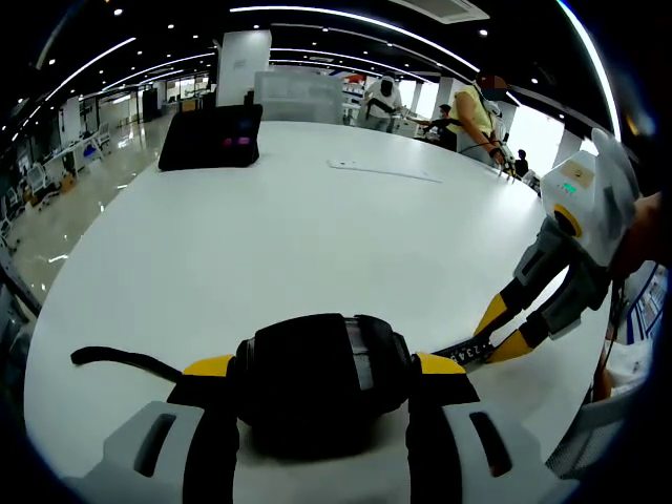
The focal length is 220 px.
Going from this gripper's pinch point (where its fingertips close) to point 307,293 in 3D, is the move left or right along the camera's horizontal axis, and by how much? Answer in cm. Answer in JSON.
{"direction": "left", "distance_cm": 2.4}

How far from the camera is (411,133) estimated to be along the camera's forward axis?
115.66 inches

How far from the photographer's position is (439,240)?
302 mm

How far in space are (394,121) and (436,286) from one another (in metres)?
2.946

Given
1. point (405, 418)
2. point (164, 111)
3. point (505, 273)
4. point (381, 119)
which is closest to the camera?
point (405, 418)

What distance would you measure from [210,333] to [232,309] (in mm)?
30

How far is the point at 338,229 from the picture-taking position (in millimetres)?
282

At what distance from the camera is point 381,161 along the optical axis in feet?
1.833

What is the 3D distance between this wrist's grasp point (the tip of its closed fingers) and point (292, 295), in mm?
92

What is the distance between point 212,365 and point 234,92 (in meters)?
5.529

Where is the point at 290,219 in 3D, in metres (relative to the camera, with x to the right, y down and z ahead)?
(-0.051, -0.047, 0.282)

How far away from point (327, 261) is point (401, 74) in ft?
24.335

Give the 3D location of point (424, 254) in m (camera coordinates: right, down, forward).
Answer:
(0.124, -0.002, 0.271)

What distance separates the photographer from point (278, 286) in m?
0.202

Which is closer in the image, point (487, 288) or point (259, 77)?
point (487, 288)

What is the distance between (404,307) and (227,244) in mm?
201

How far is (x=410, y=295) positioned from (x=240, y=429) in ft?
0.635

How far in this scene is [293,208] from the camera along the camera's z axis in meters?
0.305

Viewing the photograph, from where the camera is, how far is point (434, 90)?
4583 mm

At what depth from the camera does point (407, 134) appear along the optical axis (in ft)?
9.667

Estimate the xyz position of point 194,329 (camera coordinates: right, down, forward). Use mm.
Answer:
(-112, 61, 152)

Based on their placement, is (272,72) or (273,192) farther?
(272,72)

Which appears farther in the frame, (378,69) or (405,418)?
(378,69)

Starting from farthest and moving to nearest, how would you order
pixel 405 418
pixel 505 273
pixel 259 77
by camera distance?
pixel 259 77
pixel 505 273
pixel 405 418

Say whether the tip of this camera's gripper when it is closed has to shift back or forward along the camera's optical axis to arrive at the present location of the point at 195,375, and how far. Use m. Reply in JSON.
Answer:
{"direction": "back", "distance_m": 0.043}

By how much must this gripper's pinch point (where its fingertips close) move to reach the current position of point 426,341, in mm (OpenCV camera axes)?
(84, 19, 61)

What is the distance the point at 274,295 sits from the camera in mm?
193
